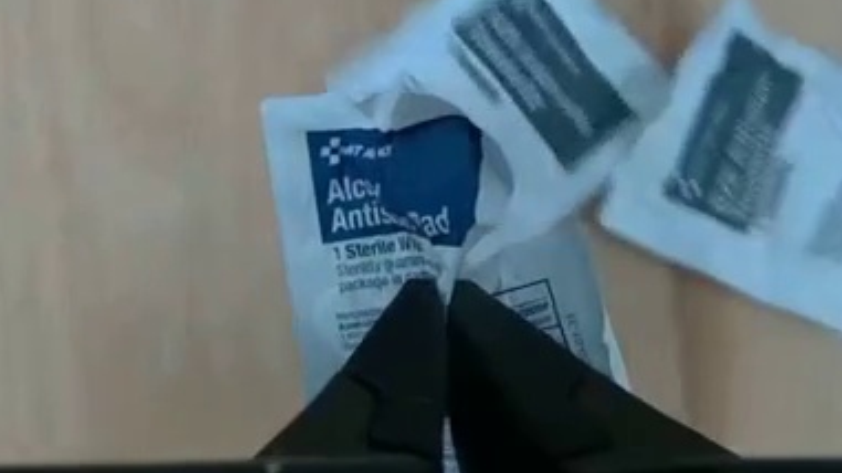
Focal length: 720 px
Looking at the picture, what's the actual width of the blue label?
2 centimetres

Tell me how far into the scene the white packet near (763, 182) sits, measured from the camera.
14 centimetres

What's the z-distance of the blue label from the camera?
14 centimetres

